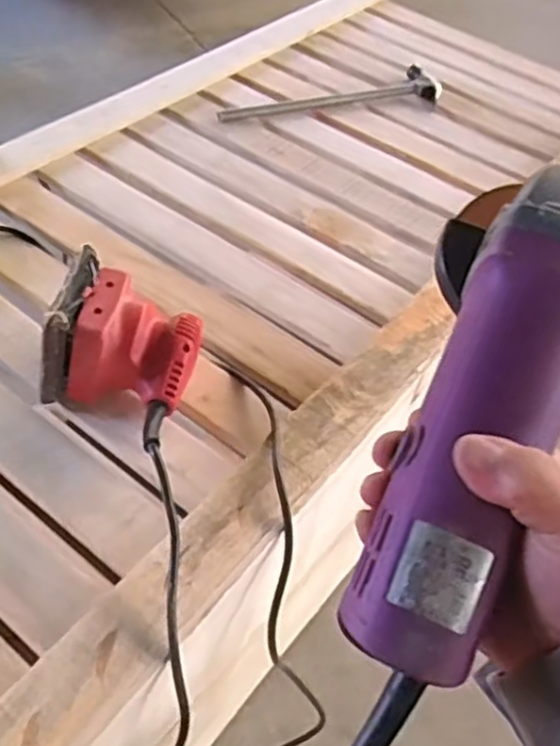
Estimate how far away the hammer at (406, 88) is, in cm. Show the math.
Edges: (217, 112), (441, 92)
Actual size parallel to the image plane ≈ 33.8 cm
Apparent size = √((441 − 217)² + (112 − 92)²) = 225 px
Focal length ≈ 720 px
Depth = focal length × actual size ÷ apparent size = 720 × 33.8 ÷ 225 = 108.2 cm
